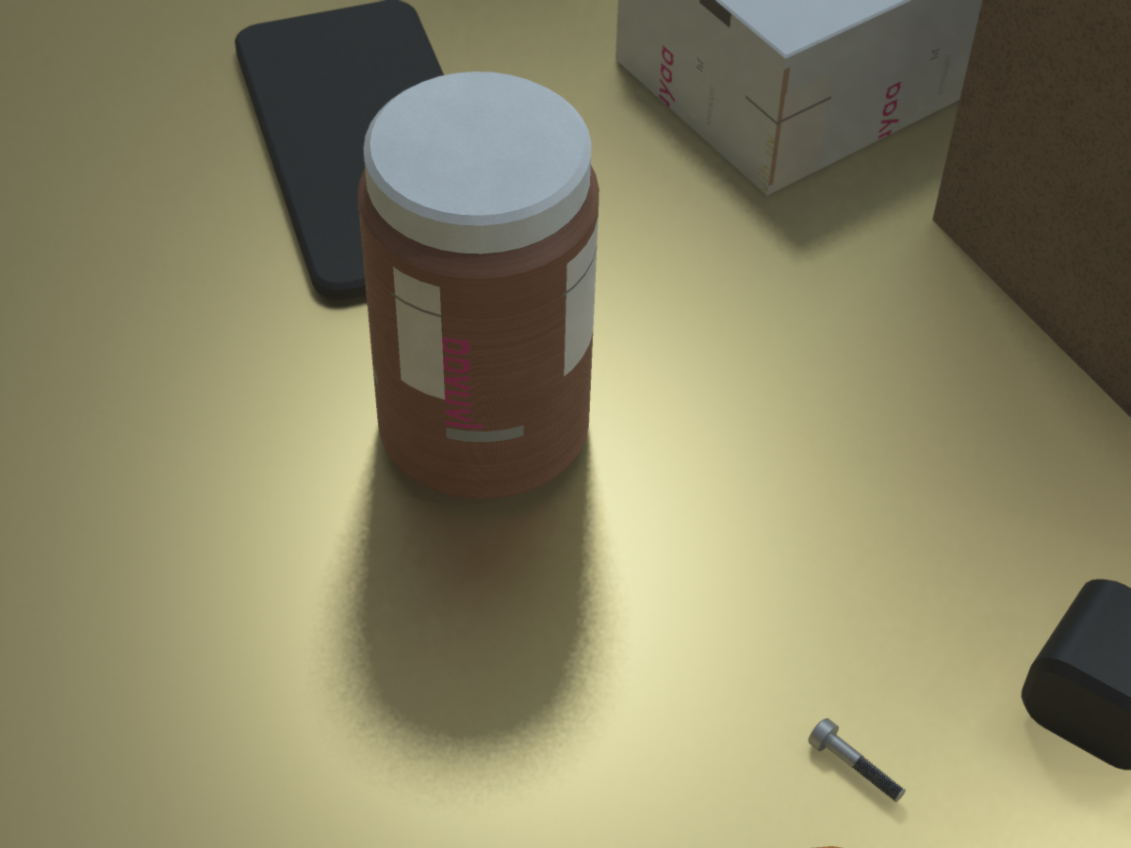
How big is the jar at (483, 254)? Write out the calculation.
Real size ≈ 13.8 cm
Endpoints: (467, 73), (505, 497)
Size in pixels = √((505 - 467)² + (497 - 73)²) = 426 px
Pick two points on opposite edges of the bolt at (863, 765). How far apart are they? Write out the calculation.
Real size ≈ 3.2 cm
Endpoints: (814, 727), (902, 795)
Size in pixels = √((902 - 814)² + (795 - 727)²) = 111 px
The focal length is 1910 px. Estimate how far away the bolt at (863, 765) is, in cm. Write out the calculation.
Depth = focal length × real size / size in pixels = 1910 × 3.2 / 111 = 55.1 cm
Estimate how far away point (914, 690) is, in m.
0.585
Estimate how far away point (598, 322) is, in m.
0.682
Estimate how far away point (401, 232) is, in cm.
54.5
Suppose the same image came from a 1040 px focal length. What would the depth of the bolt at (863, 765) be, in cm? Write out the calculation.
Depth = focal length × real size / size in pixels = 1040 × 3.2 / 111 = 30.0 cm
